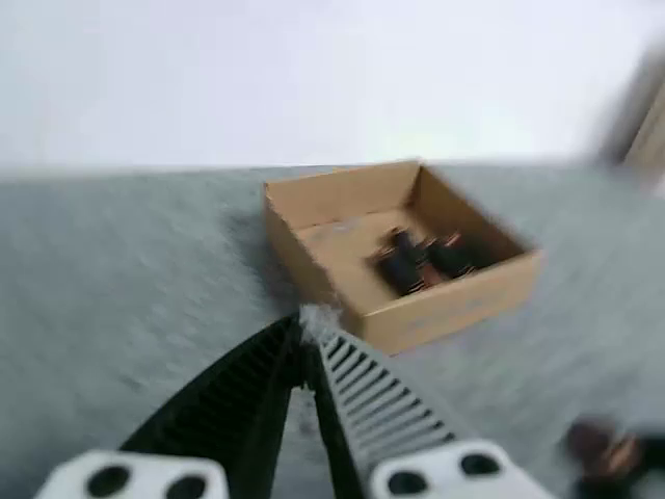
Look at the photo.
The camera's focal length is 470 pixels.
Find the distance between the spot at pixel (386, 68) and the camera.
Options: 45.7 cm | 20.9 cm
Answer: 45.7 cm
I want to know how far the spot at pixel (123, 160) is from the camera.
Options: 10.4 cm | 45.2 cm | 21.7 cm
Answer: 45.2 cm
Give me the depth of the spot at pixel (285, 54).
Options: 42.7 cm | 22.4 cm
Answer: 42.7 cm
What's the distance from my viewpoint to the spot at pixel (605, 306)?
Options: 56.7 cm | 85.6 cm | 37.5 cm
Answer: 37.5 cm
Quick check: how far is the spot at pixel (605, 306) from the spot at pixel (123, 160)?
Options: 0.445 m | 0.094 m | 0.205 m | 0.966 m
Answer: 0.445 m
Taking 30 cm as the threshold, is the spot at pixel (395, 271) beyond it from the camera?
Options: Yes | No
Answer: Yes
